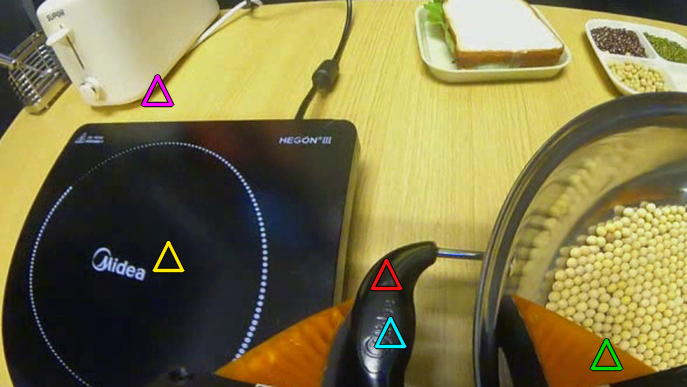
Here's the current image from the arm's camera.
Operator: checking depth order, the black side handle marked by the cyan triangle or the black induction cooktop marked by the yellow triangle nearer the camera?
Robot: black side handle
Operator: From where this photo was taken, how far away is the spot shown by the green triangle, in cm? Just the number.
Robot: 7.8
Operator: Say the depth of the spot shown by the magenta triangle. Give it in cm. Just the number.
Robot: 37.3
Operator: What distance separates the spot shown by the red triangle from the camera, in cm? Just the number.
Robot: 13.0
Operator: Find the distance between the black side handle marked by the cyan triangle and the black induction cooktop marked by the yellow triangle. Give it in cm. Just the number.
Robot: 13.2
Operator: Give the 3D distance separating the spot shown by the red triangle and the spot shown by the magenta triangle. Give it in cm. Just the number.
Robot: 36.8
